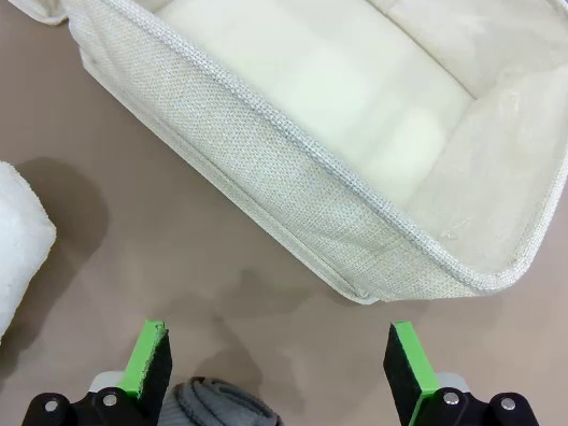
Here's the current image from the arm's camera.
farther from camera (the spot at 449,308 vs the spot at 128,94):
The spot at 449,308.
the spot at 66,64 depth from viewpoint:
9.3 in.
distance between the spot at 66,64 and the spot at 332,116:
7.7 in.
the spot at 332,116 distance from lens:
10.2 in.
